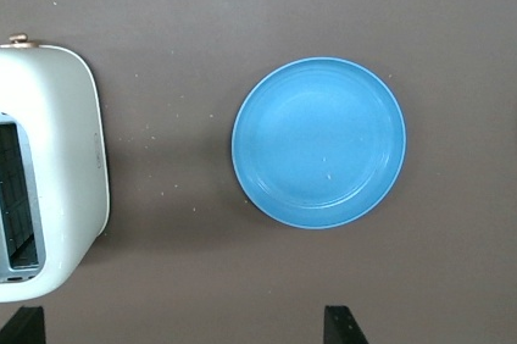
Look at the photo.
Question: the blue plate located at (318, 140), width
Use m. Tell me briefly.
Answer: About 0.198 m.

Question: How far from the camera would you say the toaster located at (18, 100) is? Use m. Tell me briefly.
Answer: 0.386 m from the camera.

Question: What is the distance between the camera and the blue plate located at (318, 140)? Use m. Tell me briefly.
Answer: Somewhere near 0.553 m.

